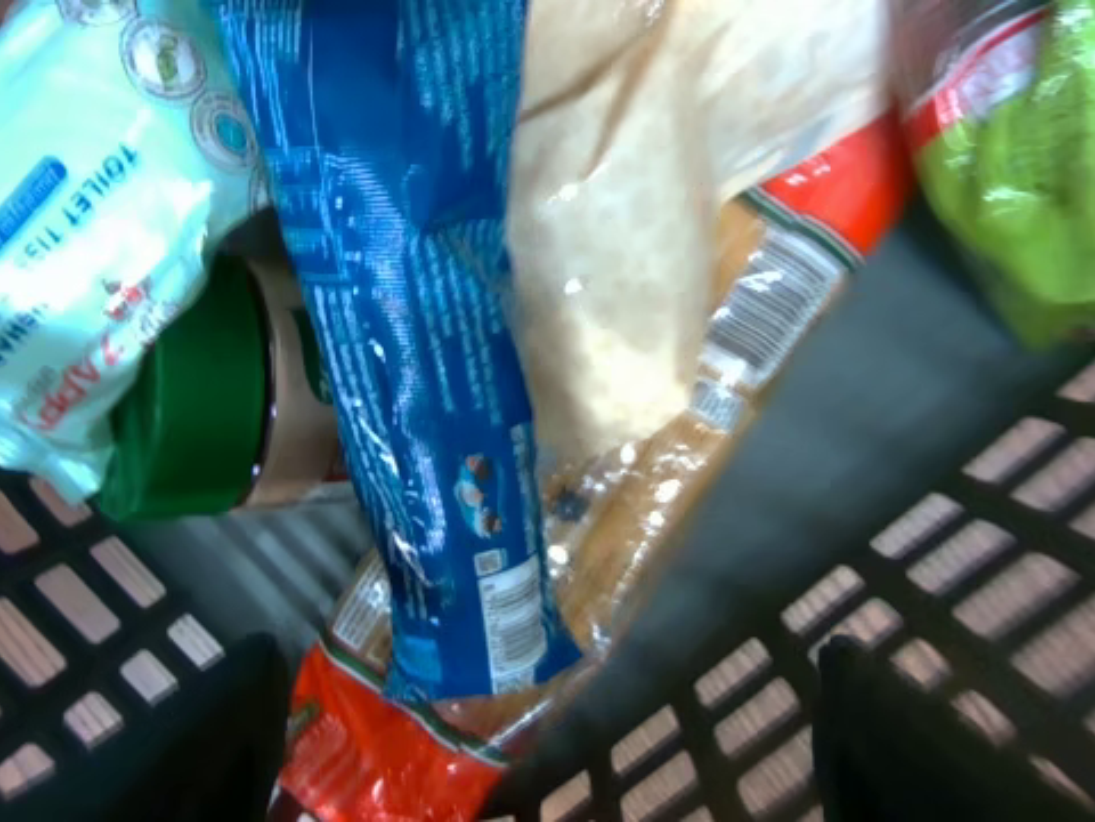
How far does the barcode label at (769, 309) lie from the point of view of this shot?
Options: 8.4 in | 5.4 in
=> 8.4 in
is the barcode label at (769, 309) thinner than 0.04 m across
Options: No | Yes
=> Yes
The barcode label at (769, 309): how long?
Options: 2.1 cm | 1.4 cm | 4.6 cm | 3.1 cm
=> 4.6 cm
